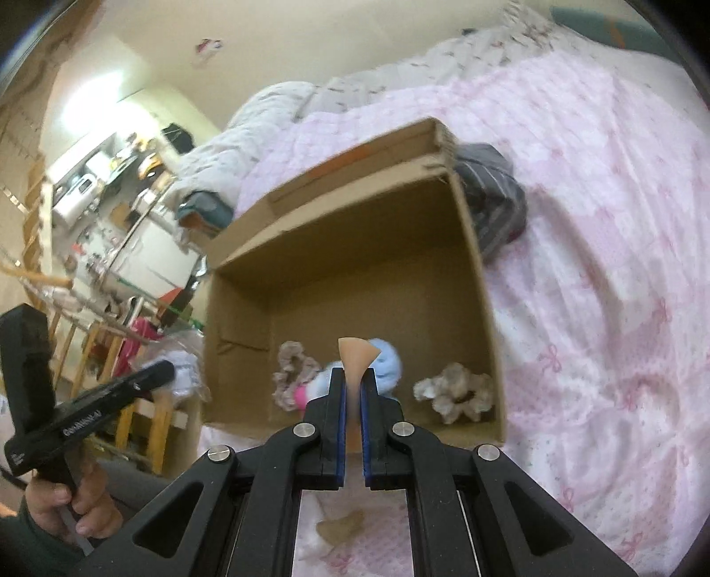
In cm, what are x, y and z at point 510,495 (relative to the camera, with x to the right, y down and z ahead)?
(4.2, 5.0, 5.1)

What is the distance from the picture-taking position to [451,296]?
0.827ft

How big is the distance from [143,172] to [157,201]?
1.712ft

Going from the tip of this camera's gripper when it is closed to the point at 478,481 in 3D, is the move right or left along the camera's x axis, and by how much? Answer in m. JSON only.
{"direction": "right", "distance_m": 0.033}

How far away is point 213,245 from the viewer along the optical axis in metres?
0.310

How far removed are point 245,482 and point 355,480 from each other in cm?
19.5

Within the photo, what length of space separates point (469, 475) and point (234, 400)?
0.292 m

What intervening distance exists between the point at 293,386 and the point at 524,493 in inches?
11.13

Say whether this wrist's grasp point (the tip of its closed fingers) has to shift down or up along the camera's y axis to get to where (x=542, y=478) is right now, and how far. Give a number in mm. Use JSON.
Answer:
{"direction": "down", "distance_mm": 85}

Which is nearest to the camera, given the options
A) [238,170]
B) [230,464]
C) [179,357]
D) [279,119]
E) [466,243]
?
[230,464]

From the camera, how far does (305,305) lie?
13.54 inches

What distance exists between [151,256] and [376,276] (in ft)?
8.825

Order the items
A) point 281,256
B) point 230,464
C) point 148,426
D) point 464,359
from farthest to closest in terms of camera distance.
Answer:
point 148,426, point 281,256, point 464,359, point 230,464

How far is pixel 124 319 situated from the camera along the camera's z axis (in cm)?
176.9

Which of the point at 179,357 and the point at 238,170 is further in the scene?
the point at 238,170

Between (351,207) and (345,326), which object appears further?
(345,326)

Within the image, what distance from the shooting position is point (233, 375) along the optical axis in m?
0.298

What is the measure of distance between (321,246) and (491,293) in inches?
7.01

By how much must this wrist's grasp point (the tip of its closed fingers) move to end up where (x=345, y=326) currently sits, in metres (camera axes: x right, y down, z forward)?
(-0.010, -0.016, 0.176)

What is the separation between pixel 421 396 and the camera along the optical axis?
0.710 ft

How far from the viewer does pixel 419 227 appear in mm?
236

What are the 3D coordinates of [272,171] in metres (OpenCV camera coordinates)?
(-0.208, -0.351, 0.620)

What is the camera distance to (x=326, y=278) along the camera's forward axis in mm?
337

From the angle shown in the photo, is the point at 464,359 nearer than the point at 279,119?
Yes

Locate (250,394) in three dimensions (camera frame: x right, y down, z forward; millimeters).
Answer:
(-127, 108, 312)

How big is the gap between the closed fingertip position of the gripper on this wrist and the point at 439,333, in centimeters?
14.4

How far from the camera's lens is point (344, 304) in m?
0.314
